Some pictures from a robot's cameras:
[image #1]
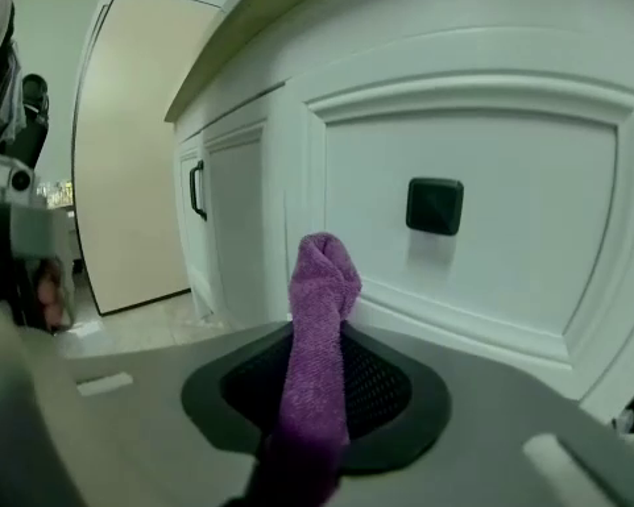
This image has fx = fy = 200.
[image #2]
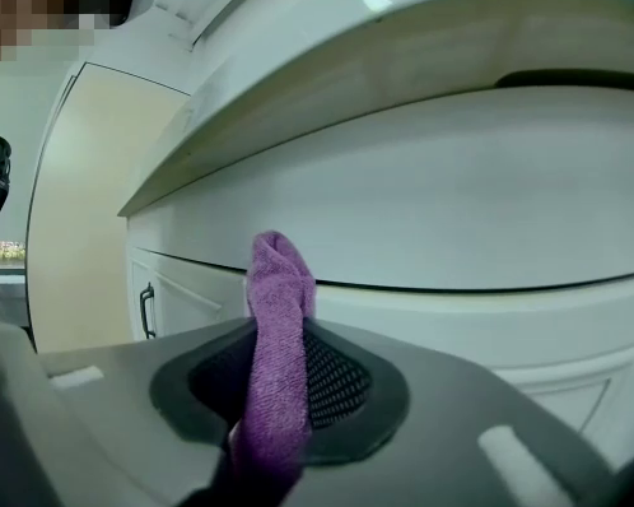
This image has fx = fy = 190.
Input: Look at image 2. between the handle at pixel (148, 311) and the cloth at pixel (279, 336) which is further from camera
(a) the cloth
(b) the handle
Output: (b) the handle
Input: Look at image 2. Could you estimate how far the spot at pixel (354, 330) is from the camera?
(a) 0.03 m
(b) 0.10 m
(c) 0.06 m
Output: (b) 0.10 m
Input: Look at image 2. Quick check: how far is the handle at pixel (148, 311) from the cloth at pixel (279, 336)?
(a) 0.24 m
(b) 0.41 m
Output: (b) 0.41 m
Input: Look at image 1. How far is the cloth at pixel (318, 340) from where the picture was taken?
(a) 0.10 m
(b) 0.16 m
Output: (a) 0.10 m
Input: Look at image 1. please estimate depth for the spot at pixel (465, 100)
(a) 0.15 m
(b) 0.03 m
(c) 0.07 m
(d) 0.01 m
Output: (c) 0.07 m
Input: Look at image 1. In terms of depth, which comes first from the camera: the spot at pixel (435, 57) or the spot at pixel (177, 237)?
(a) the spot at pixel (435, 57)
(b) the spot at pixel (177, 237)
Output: (a) the spot at pixel (435, 57)
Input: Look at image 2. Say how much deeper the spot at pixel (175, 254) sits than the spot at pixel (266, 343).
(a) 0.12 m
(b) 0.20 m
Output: (a) 0.12 m
